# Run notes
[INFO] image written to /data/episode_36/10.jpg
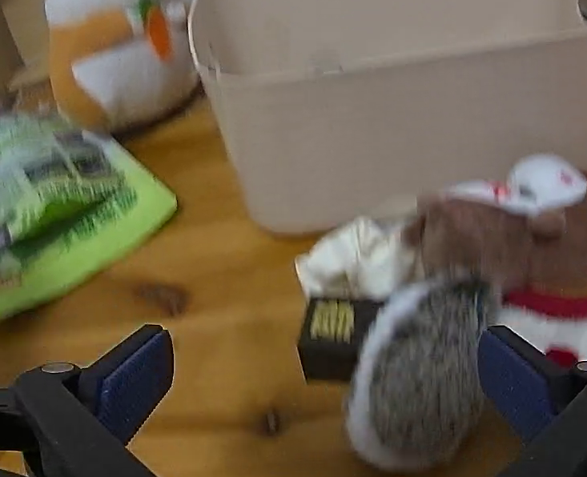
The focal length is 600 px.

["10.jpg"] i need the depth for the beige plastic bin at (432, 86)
0.280 metres
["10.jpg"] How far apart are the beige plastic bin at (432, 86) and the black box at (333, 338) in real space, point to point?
0.130 metres
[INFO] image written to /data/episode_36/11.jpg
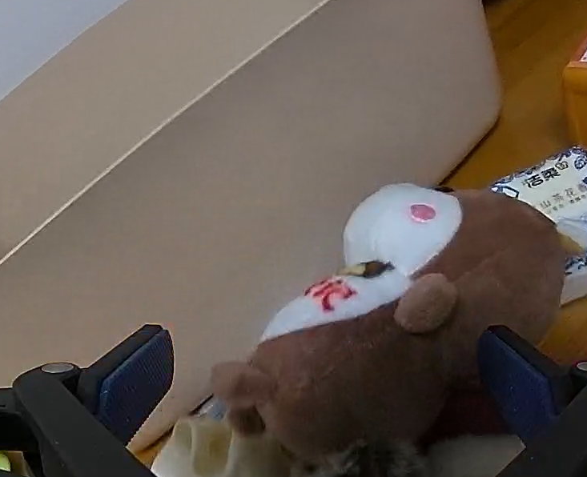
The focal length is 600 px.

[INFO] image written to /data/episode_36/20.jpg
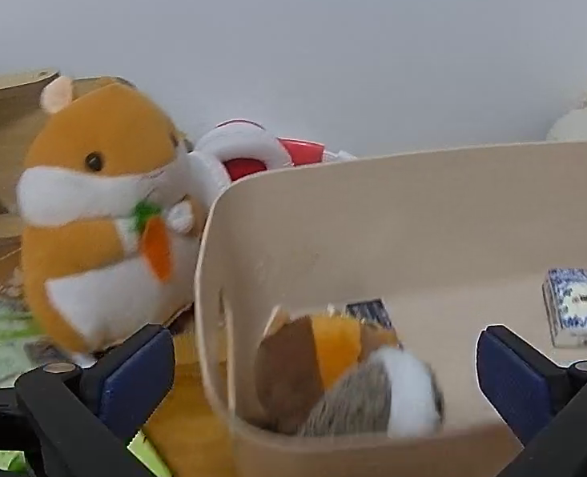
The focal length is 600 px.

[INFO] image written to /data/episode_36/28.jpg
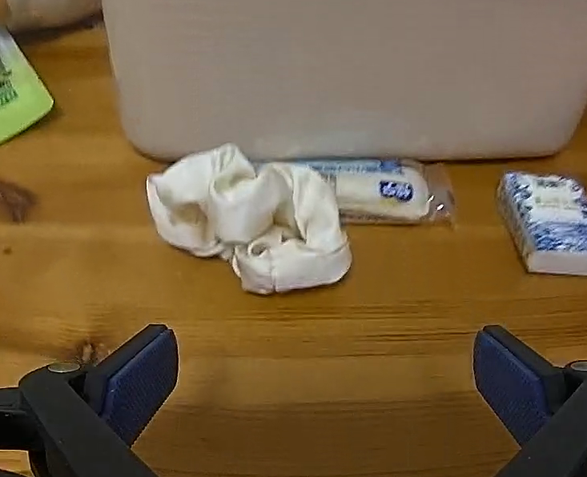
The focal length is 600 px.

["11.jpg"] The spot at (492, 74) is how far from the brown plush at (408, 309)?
0.167 metres
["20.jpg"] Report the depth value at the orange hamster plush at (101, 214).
0.328 metres
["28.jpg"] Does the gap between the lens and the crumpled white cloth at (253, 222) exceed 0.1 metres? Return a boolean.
true
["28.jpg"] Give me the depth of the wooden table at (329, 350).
0.237 metres
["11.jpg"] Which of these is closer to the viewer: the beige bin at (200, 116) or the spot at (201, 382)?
the beige bin at (200, 116)
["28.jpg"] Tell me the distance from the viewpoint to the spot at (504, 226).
0.299 metres
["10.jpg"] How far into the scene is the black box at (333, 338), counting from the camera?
0.264 metres
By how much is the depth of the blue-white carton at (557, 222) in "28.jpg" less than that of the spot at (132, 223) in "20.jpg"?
0.061 metres
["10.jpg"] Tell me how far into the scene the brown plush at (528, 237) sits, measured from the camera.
0.241 metres
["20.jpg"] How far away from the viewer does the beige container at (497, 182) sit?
0.370 metres
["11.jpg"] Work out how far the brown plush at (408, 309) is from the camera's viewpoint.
0.143 metres
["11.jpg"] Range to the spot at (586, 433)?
0.076 metres
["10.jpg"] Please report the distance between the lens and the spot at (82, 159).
0.424 metres
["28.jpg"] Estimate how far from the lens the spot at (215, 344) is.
0.235 metres
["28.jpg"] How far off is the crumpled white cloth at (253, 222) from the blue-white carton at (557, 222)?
0.151 metres
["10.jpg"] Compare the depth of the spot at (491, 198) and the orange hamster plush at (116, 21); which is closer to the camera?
the spot at (491, 198)
